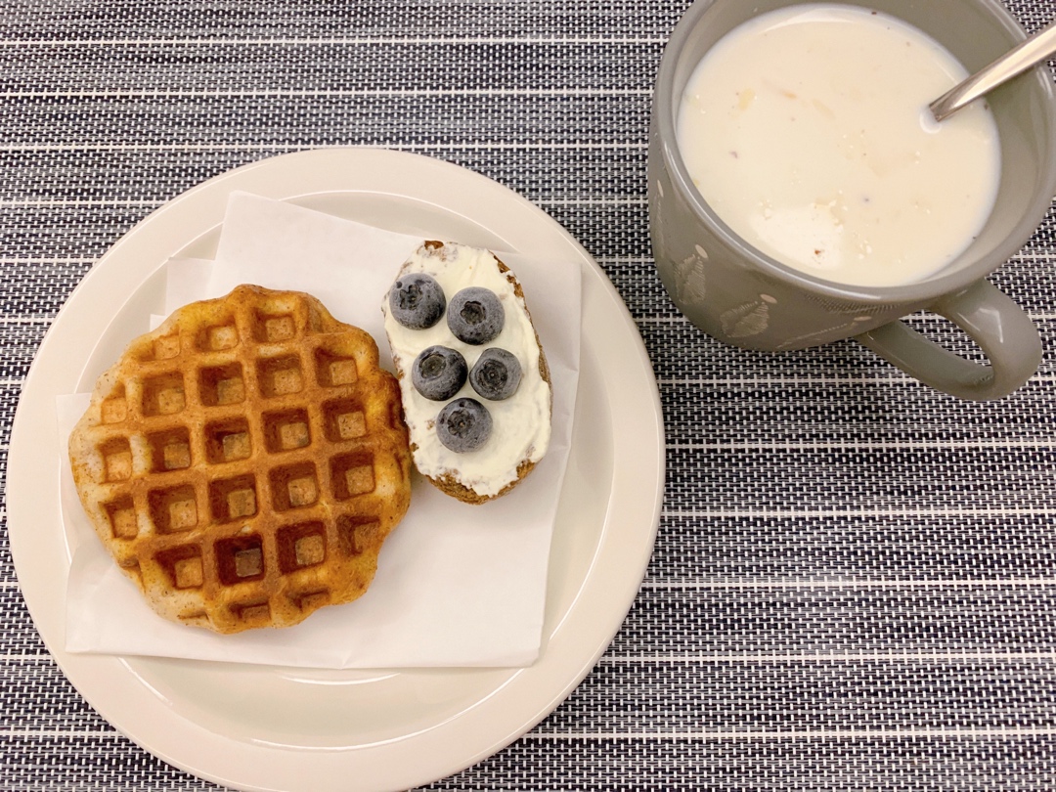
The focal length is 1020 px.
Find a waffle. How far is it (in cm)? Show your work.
Pixel: (244, 460)
Opposite edges: (171, 618), (317, 301)
Size in pixels = √((317 - 171)² + (618 - 301)²) = 349 px
True size ≈ 10.7 cm
Distance = focal length · true size / size in pixels = 1020 · 10.7 / 349 = 31.3 cm
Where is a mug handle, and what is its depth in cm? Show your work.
Pixel: (984, 329)
Opposite edges: (855, 339), (1040, 343)
Size in pixels = √((1040 - 855)² + (343 - 339)²) = 185 px
True size ≈ 4.8 cm
Distance = focal length · true size / size in pixels = 1020 · 4.8 / 185 = 26.5 cm
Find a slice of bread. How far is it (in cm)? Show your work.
Pixel: (505, 414)
Opposite edges: (448, 242), (494, 497)
Size in pixels = √((494 - 448)² + (497 - 242)²) = 259 px
True size ≈ 7.7 cm
Distance = focal length · true size / size in pixels = 1020 · 7.7 / 259 = 30.3 cm
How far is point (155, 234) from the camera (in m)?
0.327
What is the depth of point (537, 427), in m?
0.303
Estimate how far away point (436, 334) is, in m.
0.303
